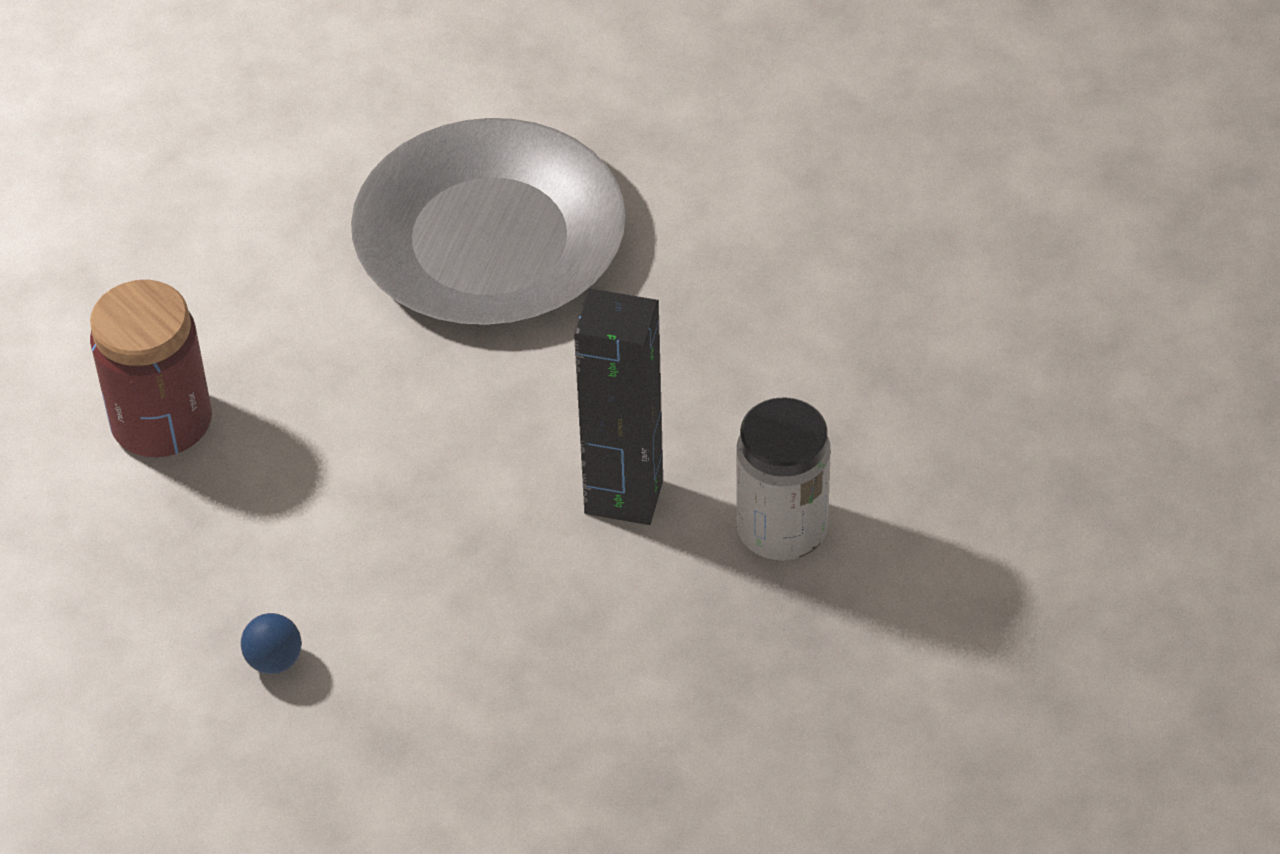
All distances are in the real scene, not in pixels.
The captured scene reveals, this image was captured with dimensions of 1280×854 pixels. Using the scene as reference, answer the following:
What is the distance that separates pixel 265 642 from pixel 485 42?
57.5cm

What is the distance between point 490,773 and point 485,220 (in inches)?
18.05

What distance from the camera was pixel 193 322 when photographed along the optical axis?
7.400 feet

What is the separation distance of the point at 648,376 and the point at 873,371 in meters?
0.246

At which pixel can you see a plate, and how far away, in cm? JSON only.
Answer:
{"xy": [488, 221], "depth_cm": 242.5}

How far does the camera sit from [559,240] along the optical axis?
7.916ft

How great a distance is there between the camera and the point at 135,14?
2.565 meters

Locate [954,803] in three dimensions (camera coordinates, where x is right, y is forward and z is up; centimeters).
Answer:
(19.6, 212.7, -23.4)

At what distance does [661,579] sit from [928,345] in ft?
0.879

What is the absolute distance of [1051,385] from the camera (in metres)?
2.329

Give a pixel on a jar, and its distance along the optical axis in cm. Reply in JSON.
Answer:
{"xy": [150, 368], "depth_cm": 223.0}

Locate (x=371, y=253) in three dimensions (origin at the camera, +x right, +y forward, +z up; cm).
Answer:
(-18.8, 239.0, 12.1)

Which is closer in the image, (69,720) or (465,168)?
(69,720)

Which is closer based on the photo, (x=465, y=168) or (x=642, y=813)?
(x=642, y=813)

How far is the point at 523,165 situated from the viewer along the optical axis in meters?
2.451

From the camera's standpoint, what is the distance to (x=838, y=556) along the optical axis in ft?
7.365

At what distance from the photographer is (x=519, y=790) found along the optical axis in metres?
2.140

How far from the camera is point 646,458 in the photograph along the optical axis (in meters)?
2.205
